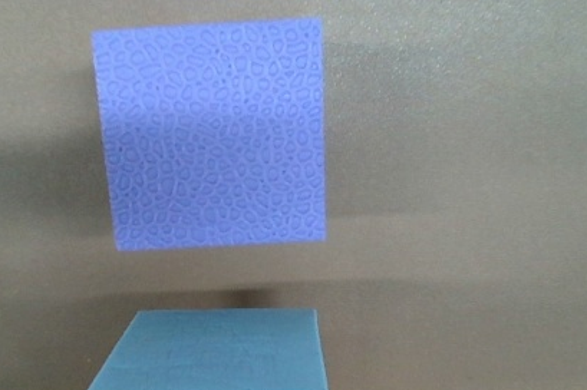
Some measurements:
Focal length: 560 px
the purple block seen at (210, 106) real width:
5.9cm
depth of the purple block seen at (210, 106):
14.9cm
